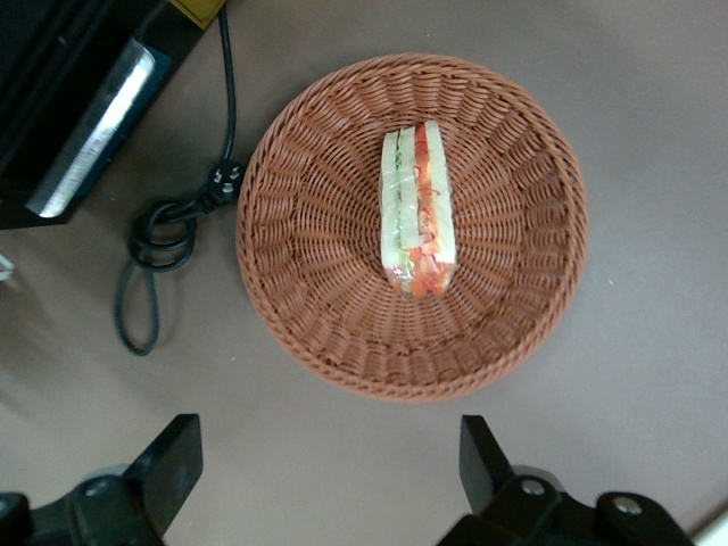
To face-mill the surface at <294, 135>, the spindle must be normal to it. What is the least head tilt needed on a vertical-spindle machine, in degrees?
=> 64
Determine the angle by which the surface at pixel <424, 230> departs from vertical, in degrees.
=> 49
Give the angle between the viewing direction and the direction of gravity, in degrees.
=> 11
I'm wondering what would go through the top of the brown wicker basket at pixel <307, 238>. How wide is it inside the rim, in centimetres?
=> 27.1
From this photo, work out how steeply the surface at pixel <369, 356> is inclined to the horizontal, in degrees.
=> 60
